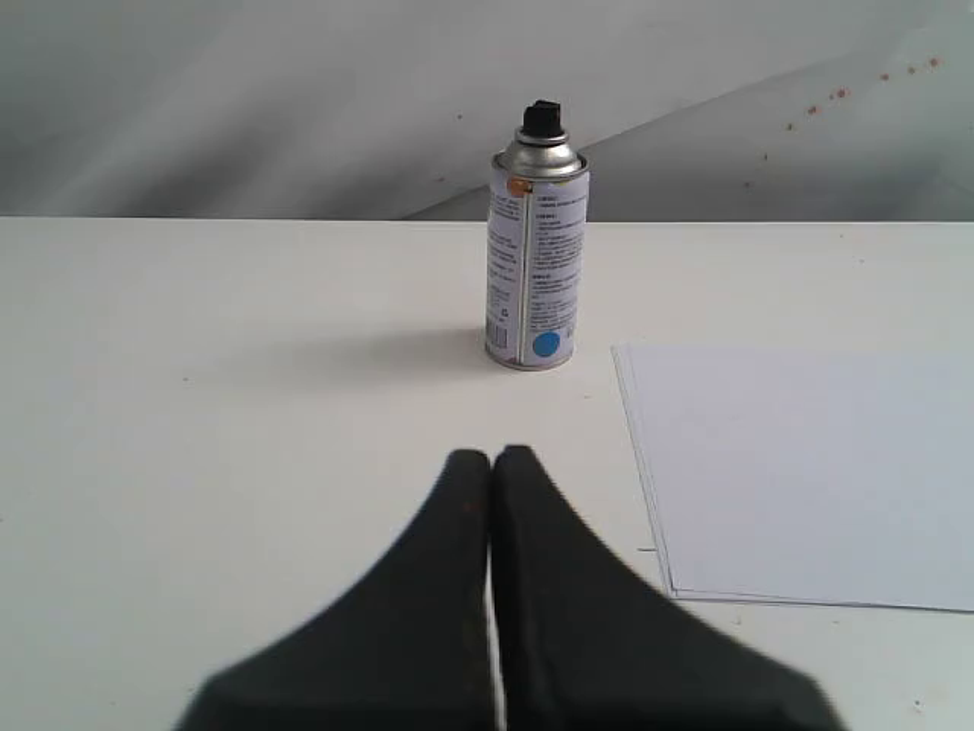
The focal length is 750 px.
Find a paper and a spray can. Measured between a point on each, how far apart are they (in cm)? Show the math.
Paper: at (810, 475), depth ≈ 39.9 cm
Spray can: at (539, 175), depth ≈ 41.6 cm
Gap across the image ≈ 21.6 cm
Depth gap = 41.6 − 39.9 = 1.7 cm
Straight-line distance = √(gap across the image² + depth gap²) = √(21.6² + 1.7²) = 21.7 cm
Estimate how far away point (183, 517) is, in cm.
37.3
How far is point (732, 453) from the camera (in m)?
0.415
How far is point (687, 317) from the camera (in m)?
0.544
